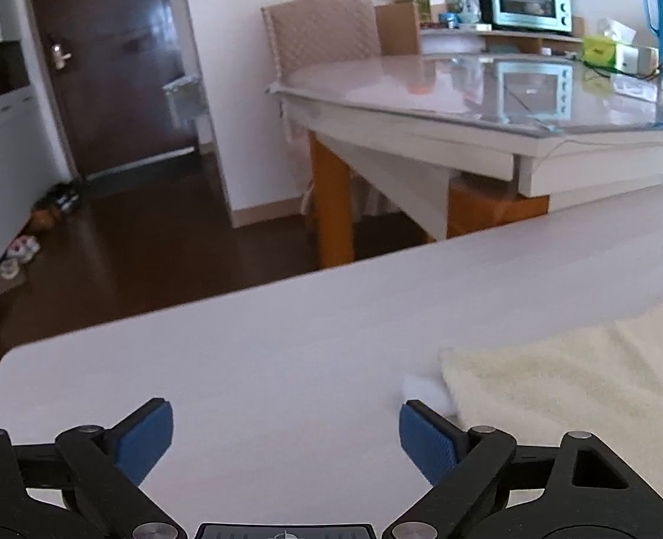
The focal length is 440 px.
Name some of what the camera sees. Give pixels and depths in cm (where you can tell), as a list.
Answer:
- small white tag [419,388]: 24.5 cm
- cream towel [596,382]: 22.5 cm
- glass-topped table [519,105]
- chair [325,35]: 146.0 cm

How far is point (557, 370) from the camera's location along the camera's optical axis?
24.2 cm

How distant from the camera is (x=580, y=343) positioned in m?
0.26

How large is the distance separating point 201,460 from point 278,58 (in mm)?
1512

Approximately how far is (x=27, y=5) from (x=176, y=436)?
11.222 feet

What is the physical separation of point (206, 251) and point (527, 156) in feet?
5.25

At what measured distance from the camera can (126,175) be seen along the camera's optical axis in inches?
116.18

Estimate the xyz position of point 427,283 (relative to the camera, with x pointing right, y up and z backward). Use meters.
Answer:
(0.074, -0.010, -0.334)

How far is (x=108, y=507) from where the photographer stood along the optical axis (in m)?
0.06

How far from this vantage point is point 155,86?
2.84 metres

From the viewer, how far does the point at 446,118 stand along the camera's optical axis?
0.41 metres

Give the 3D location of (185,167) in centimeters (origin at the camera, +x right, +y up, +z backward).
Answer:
(-100.3, 73.0, -290.7)

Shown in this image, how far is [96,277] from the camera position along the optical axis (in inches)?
67.84

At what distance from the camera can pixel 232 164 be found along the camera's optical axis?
181.8cm

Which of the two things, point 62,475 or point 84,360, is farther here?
point 84,360

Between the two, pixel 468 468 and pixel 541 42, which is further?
pixel 541 42

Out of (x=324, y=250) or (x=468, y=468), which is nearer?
(x=468, y=468)

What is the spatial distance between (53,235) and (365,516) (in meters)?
2.60
